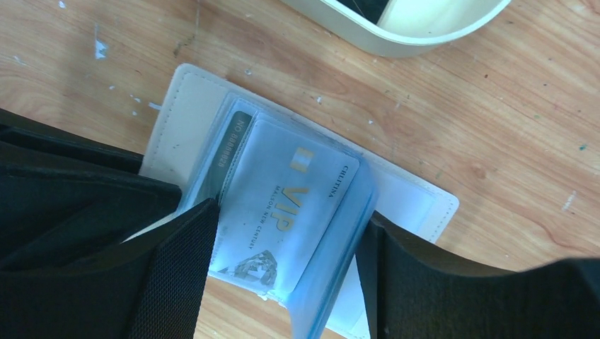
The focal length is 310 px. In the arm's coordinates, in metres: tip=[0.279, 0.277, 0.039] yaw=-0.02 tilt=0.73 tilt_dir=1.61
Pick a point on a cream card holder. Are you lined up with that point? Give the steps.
Cream card holder: pixel (243, 152)
Where the gripper would land if it went straight down: (284, 207)
Error right in the picture ~ -0.018 m
Error up in the picture ~ 0.028 m
Picture right, in the arm's axes = (cos(yaw), sin(yaw)) = (cos(-0.02), sin(-0.02)) = (1.000, -0.020)
Picture up, in the arm's axes = (-sin(yaw), cos(yaw)) = (0.020, 1.000)
Move = error right * picture right + error up * picture up = -0.018 * (1.000, -0.020) + 0.028 * (0.020, 1.000) = (-0.017, 0.028) m
New position = tip + move = (0.279, 0.277) + (-0.017, 0.028) = (0.262, 0.305) m
Length of the move = sqrt((-0.017)**2 + 0.028**2) = 0.033 m
Lined up (within 0.02 m)? 0.033 >= 0.02, so no
